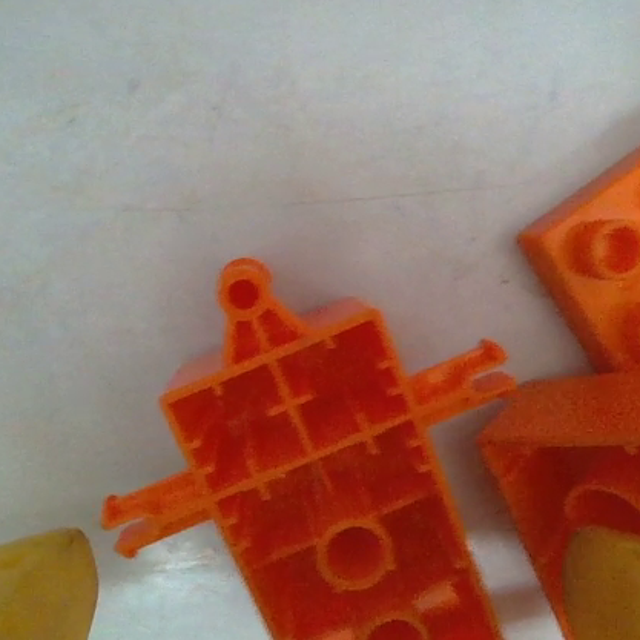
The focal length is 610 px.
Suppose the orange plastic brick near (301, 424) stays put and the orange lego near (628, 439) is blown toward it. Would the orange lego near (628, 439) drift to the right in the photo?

No

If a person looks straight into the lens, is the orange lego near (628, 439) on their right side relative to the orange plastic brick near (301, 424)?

No

